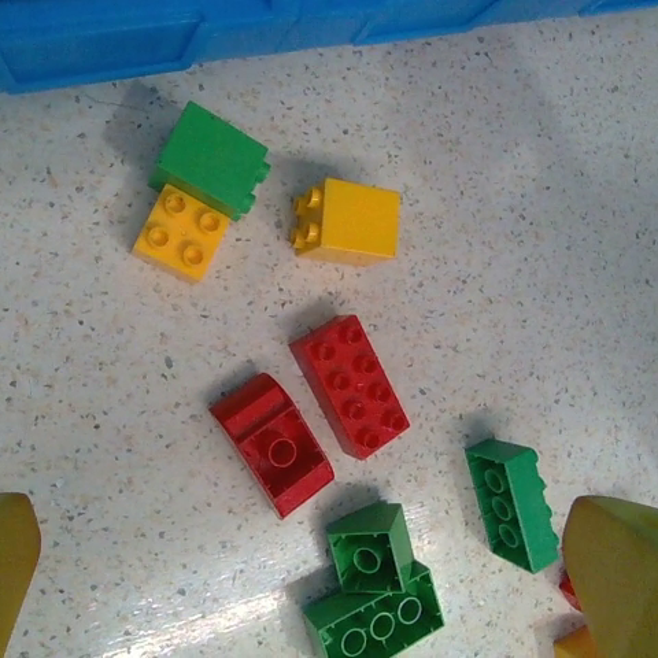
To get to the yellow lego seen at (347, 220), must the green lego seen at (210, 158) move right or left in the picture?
right
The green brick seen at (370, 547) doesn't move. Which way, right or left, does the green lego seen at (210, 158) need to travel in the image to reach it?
right
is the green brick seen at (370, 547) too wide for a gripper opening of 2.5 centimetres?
yep
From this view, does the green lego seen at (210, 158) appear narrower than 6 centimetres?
yep
